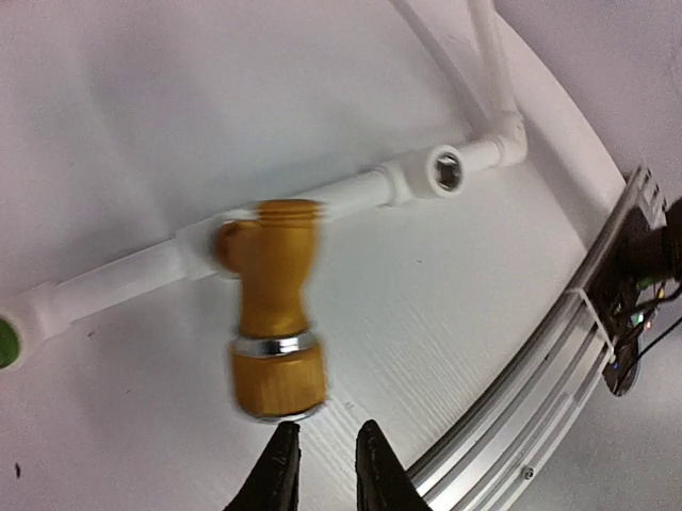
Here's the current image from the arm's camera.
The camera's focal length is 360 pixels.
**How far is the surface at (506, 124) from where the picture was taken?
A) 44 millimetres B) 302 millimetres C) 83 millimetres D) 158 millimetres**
B

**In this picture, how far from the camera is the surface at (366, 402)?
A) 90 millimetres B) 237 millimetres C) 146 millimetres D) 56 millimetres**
B

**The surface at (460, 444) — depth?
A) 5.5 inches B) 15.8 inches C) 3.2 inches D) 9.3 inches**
D

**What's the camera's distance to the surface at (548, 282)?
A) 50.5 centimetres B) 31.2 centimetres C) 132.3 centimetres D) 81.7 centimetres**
B

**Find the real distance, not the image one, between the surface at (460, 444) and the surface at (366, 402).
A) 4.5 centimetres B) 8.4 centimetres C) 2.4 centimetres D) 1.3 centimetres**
B

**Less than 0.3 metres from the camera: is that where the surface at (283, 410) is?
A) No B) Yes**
B

